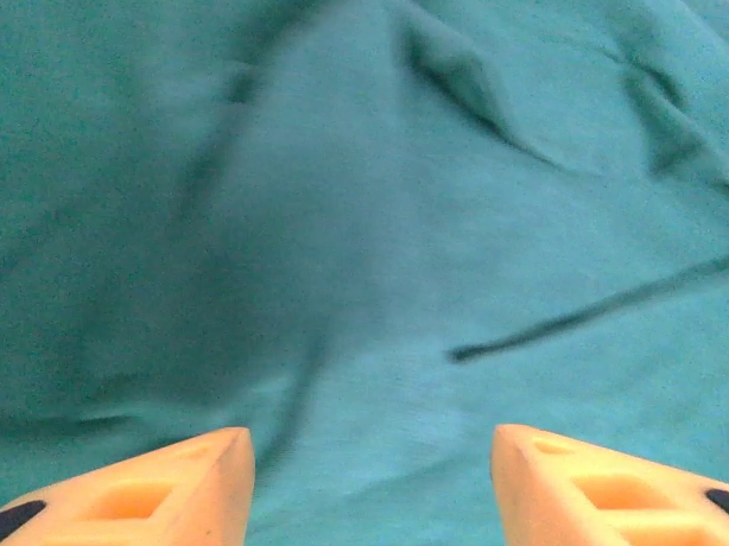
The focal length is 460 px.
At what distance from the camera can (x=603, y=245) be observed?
21.5cm

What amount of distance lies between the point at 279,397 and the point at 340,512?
0.050 metres

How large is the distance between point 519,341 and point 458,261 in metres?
0.044

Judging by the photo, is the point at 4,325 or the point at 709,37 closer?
the point at 4,325

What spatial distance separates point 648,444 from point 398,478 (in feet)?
0.420

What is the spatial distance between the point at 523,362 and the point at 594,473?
0.434 ft

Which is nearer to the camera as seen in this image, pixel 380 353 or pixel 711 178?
pixel 380 353

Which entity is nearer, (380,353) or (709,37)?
(380,353)

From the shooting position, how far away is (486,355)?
0.632 ft

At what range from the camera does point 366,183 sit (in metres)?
0.183

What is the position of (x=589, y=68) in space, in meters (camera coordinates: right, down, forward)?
(0.107, -0.097, 0.219)

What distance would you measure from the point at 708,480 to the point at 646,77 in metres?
0.223

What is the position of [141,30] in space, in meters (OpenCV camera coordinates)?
(-0.078, -0.085, 0.161)

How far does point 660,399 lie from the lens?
221 millimetres

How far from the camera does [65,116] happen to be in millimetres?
153

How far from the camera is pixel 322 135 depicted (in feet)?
0.585

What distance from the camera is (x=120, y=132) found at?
158 millimetres

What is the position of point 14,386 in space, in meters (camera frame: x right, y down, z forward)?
(-0.109, 0.035, 0.143)

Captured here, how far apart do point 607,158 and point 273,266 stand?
16.5cm

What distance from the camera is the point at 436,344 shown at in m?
0.188

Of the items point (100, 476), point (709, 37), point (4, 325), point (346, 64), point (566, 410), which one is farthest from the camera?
point (709, 37)

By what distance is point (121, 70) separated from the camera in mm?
159

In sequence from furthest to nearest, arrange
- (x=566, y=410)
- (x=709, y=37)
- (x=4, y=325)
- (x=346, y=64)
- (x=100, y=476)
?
(x=709, y=37) > (x=566, y=410) > (x=346, y=64) > (x=4, y=325) > (x=100, y=476)
